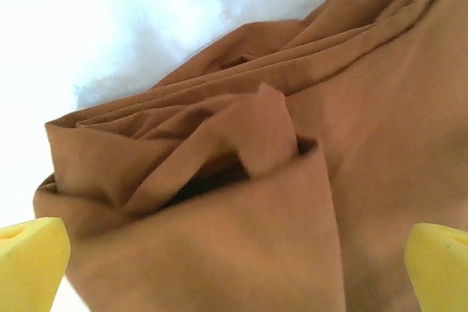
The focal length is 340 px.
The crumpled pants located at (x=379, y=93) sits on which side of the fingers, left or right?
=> Right.
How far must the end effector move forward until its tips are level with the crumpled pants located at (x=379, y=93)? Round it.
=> 14 cm.
